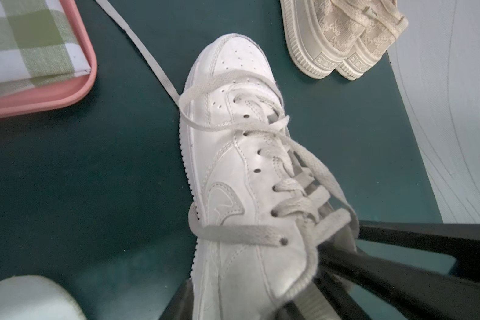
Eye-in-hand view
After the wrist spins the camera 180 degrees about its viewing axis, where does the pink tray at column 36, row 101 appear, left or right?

right

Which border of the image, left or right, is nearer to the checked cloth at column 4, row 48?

left

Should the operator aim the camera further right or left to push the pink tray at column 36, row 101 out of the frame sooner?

right

